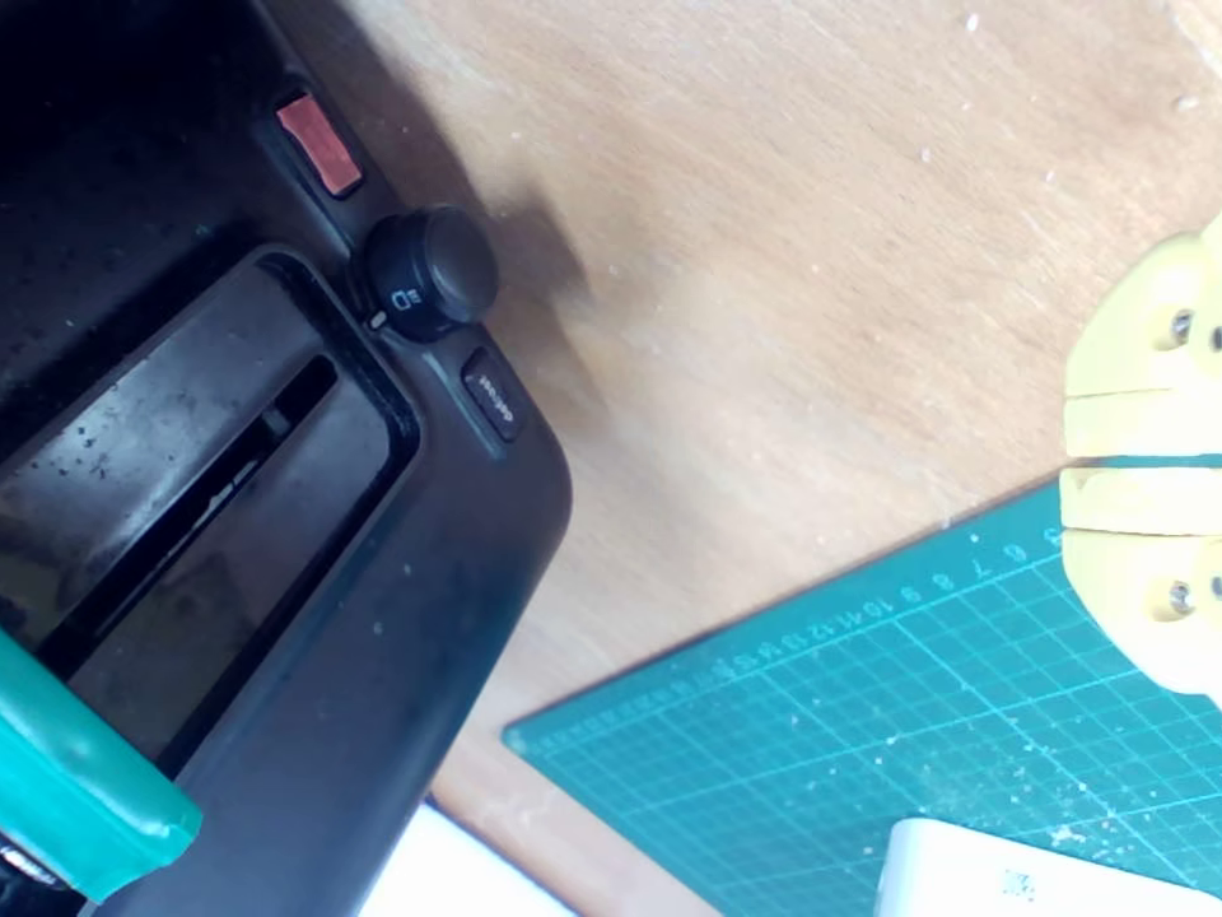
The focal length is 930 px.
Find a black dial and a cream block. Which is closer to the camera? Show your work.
Black dial: pixel (429, 271), depth ≈ 25.8 cm
Cream block: pixel (1025, 879), depth ≈ 40.3 cm
Compare the depths: 25.8 < 40.3
Closer: black dial
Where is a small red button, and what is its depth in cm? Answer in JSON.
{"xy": [317, 143], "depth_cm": 26.1}
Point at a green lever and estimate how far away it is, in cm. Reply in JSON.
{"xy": [8, 750], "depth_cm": 15.8}
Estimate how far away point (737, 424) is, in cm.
33.5
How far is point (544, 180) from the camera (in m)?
0.305
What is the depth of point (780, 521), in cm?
35.7
